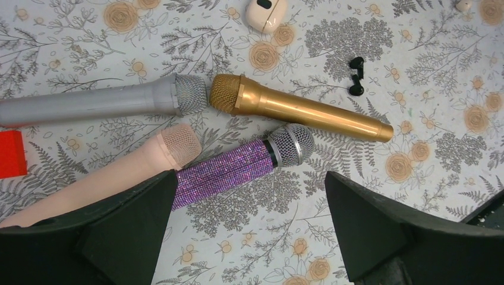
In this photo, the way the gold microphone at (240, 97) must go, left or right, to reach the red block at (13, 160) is left.
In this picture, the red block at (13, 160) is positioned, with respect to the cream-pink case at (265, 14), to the left.
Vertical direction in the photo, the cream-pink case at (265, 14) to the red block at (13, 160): down.
